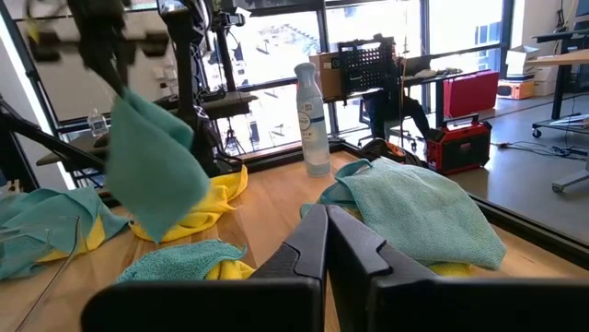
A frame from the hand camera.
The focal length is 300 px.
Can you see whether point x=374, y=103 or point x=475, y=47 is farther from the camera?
Point x=475, y=47

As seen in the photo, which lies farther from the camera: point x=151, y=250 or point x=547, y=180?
Point x=547, y=180

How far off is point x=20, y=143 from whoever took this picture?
0.58m

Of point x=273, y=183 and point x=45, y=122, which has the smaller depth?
Point x=273, y=183

